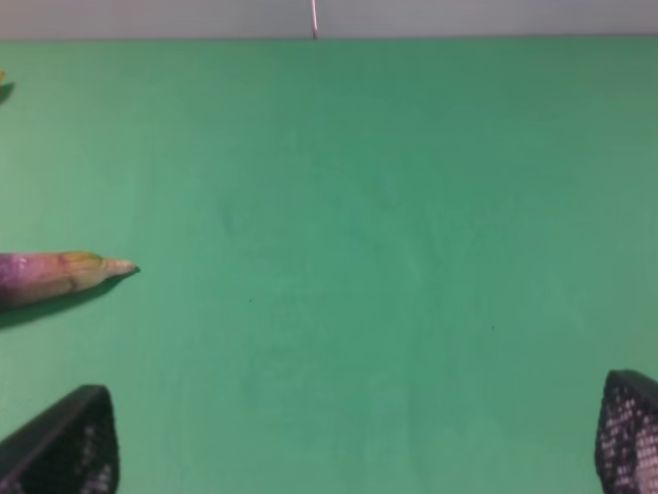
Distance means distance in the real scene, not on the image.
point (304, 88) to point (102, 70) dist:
21cm
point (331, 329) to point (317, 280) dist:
4cm
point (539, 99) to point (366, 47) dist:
18cm
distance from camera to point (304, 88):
61cm
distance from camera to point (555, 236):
47cm
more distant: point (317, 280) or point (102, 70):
point (102, 70)
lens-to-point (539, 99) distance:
58cm
